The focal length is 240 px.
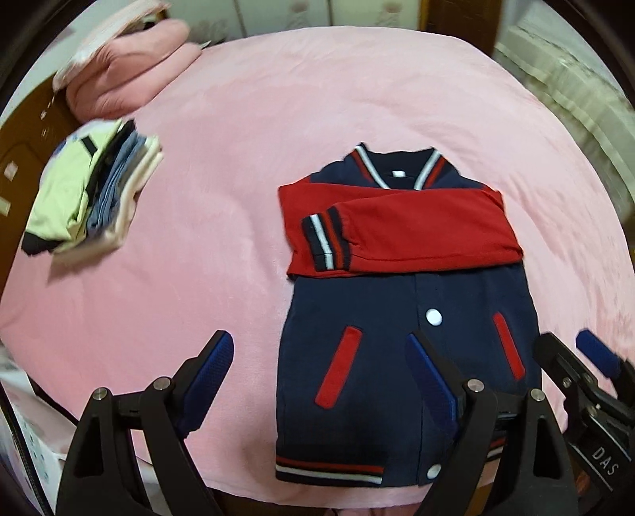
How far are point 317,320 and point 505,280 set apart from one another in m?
0.269

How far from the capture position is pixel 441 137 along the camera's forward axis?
424 millimetres

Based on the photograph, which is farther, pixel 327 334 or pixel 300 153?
pixel 300 153

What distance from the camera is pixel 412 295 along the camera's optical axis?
0.969 feet

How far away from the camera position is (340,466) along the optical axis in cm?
20.4

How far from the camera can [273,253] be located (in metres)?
0.347

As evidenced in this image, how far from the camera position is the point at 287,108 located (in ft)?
1.636

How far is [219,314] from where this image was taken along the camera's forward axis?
1.041 ft

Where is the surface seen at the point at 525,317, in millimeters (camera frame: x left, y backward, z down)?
(-281, -244, 63)

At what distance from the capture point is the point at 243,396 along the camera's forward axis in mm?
273

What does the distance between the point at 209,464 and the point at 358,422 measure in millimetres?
208

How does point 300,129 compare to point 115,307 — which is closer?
point 115,307

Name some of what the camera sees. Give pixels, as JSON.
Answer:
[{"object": "rolled pink quilt", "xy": [131, 68]}]

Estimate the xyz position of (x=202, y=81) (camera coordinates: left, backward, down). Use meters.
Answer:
(0.465, -0.687, -0.758)

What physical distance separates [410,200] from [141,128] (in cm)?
89.3

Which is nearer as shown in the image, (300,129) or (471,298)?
(471,298)

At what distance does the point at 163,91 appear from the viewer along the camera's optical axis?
0.742 metres

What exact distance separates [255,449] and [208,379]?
23.8cm
